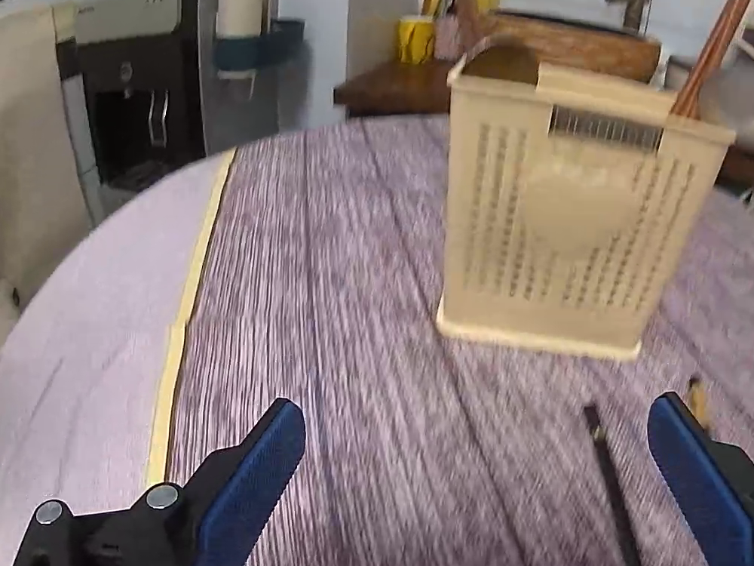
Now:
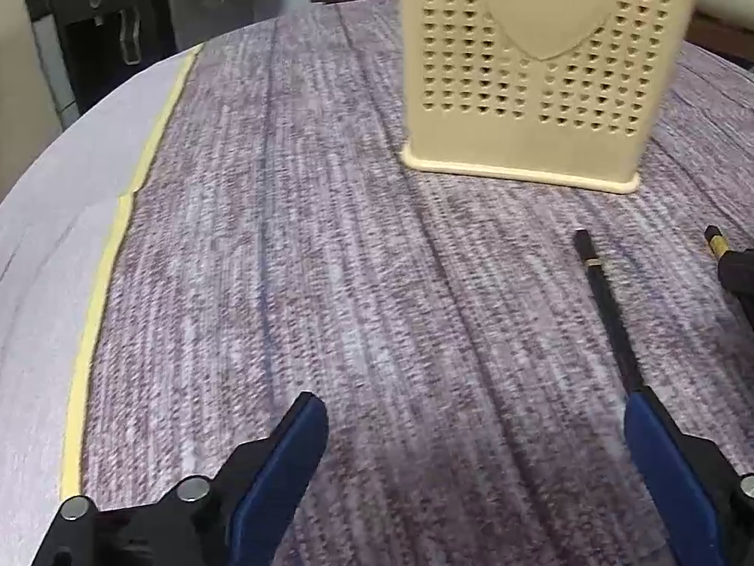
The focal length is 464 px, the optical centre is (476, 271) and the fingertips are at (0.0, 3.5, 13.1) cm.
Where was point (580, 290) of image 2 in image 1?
[587, 456]
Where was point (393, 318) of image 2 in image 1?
[437, 480]
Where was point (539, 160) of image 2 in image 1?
[556, 331]
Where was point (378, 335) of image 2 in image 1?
[425, 493]
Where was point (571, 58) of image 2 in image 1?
[593, 251]
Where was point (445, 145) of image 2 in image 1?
[477, 317]
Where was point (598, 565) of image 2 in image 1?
out of view
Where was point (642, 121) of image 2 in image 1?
[648, 301]
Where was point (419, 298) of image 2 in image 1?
[457, 462]
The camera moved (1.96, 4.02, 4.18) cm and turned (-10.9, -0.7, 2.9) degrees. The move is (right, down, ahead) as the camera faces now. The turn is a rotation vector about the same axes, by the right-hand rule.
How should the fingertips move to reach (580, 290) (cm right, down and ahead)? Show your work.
Same point in image 1: (587, 456)
Lens distortion: too large to triangulate
Depth by eye ≈ 19.1 cm
Right of the camera = (x − centre x) × depth / focal length = (580 − 476) × 19.1 / 464 = 4.3 cm
Down from the camera = (y − centre y) × depth / focal length = (290 − 271) × 19.1 / 464 = 0.8 cm
From the fingertips = (right, down, depth) − fingertips = (4.3, 0.8, 19.1) − (0.0, 3.5, 13.1) = (4.3, -2.7, 6.0) cm
Between the fingers? no
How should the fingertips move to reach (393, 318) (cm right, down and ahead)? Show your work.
Same point in image 1: (437, 480)
Lens distortion: too large to triangulate
Depth by eye ≈ 17.5 cm
Right of the camera = (x − centre x) × depth / focal length = (393 − 476) × 17.5 / 464 = -3.1 cm
Down from the camera = (y − centre y) × depth / focal length = (318 − 271) × 17.5 / 464 = 1.8 cm
From the fingertips = (right, down, depth) − fingertips = (-3.1, 1.8, 17.5) − (0.0, 3.5, 13.1) = (-3.1, -1.7, 4.4) cm
Between the fingers? no
